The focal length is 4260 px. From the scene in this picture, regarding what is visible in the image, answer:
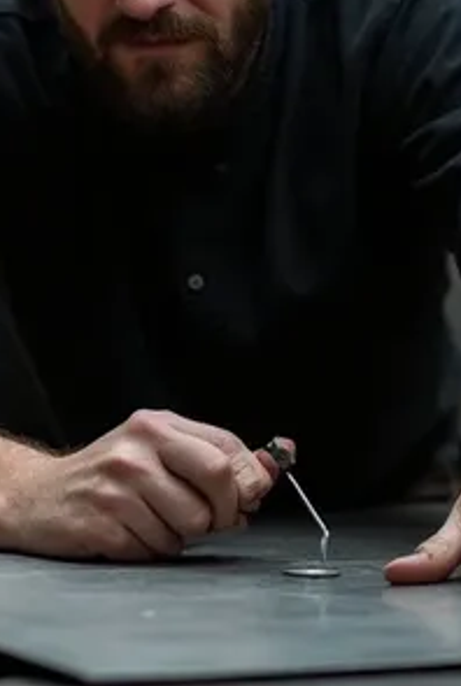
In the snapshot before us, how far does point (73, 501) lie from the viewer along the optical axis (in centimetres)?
261

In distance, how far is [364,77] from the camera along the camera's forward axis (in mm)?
3181

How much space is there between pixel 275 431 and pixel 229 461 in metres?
0.76

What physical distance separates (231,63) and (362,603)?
0.79 metres

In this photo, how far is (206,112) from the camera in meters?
3.09

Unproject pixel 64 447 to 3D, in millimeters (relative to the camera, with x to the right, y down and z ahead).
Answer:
(-131, 82, 3354)

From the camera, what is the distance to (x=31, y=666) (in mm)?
2126

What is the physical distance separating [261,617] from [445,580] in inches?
9.3

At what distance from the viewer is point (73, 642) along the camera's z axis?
213cm

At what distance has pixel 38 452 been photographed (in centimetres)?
278

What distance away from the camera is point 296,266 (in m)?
3.20

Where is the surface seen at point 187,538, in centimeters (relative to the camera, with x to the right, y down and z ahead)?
(-3, 12, 261)

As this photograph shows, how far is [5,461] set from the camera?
275 cm

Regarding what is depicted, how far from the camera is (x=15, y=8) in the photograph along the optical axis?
3.25 meters

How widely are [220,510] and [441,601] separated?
23cm

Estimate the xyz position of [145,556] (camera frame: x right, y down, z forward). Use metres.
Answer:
(-0.05, 0.13, 2.62)
